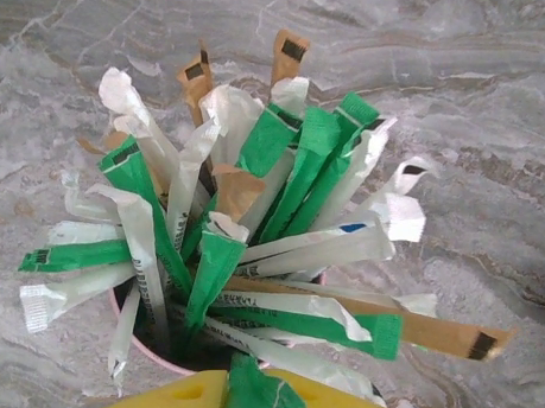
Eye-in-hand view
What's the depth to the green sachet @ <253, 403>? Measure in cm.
Approx. 6.9 cm
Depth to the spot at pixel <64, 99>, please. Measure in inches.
Approx. 14.7 in
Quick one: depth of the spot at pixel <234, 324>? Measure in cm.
Approx. 20.6 cm
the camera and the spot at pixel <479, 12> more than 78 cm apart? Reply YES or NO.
NO
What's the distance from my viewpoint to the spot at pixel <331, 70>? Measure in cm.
Approx. 44.6 cm
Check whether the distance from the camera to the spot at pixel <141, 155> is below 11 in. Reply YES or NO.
YES
